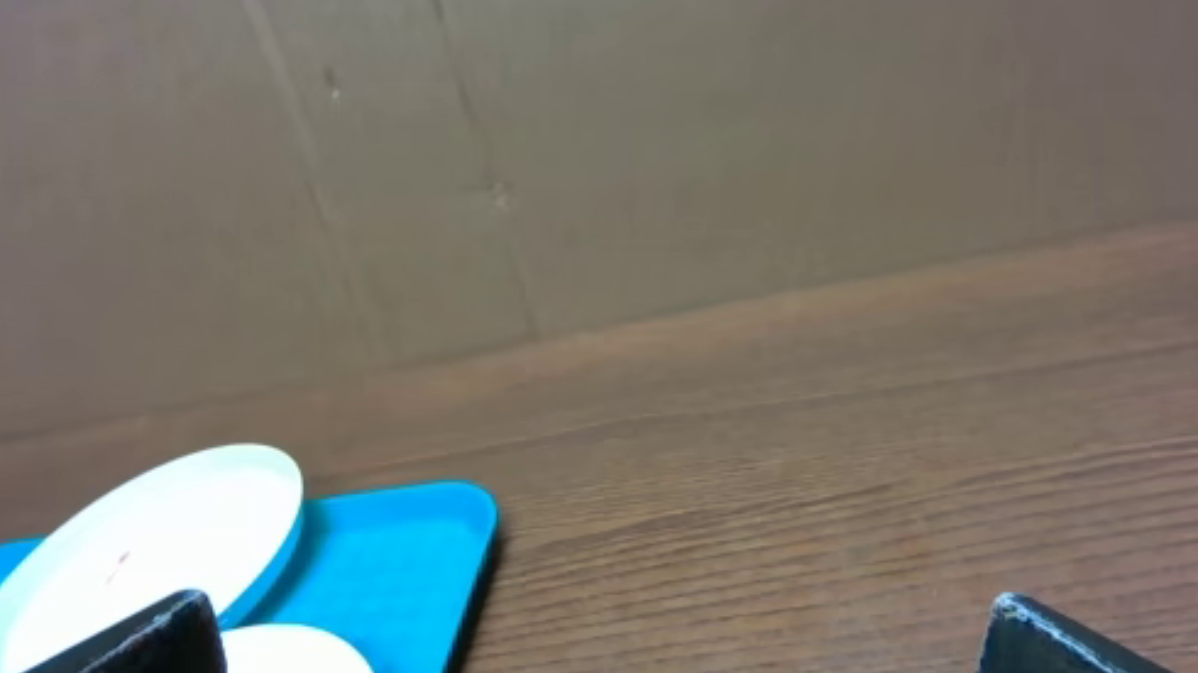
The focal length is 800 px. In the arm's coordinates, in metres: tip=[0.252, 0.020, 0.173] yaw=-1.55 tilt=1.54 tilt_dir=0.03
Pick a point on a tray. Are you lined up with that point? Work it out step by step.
Tray: at (421, 581)
Spot straight below the gripper: below the image
Error right in the image: about -0.144 m
Error up in the image: about 0.245 m
Image right, in the arm's axes = (cos(yaw), sin(yaw)) = (cos(-1.55), sin(-1.55)) = (0.021, -1.000)
Image up, in the arm's axes = (-sin(yaw), cos(yaw)) = (1.000, 0.021)
Move = error right * image right + error up * image up = -0.144 * (0.021, -1.000) + 0.245 * (1.000, 0.021) = (0.242, 0.149) m
New position = tip + move = (0.252, 0.020) + (0.242, 0.149) = (0.494, 0.169) m
Distance to move = sqrt(0.242^2 + 0.149^2) = 0.284 m
Lined up (within 0.02 m)? 0.284 >= 0.02, so no
